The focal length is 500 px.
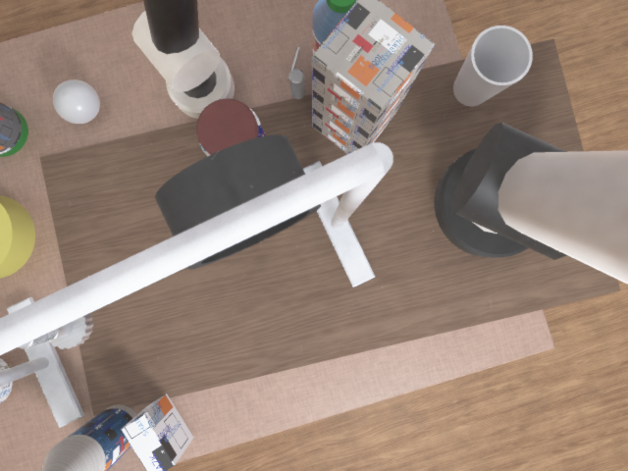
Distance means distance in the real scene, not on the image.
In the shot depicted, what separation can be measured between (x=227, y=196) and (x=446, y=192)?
38.2cm

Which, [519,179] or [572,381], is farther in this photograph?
[572,381]

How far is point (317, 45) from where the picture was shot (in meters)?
0.552

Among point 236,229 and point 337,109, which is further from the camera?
point 337,109

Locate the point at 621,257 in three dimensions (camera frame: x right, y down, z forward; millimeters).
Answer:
(156, 11, 251)

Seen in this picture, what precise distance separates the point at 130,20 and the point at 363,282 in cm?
45.0

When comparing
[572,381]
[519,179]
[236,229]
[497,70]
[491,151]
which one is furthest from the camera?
[572,381]

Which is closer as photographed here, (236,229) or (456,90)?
(236,229)

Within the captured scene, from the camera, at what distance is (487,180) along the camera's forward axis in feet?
1.536

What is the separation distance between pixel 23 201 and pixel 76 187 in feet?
0.230

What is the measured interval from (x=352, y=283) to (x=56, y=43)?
1.602 ft

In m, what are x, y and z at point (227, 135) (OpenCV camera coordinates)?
(-0.092, -0.105, 0.523)

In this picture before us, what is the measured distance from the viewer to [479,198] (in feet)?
1.569

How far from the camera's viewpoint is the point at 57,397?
60.2cm

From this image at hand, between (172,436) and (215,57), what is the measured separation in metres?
0.417

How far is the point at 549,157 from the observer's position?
1.325ft

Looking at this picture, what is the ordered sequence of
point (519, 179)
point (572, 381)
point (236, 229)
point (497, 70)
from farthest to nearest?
point (572, 381) > point (497, 70) > point (519, 179) > point (236, 229)

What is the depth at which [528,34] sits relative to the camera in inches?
52.57

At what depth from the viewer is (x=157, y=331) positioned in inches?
24.34

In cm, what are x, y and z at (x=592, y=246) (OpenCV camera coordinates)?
(15.9, 0.6, 28.4)

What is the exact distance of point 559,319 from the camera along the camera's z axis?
1297 millimetres

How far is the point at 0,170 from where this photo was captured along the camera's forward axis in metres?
0.631

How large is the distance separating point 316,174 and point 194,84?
1.193ft
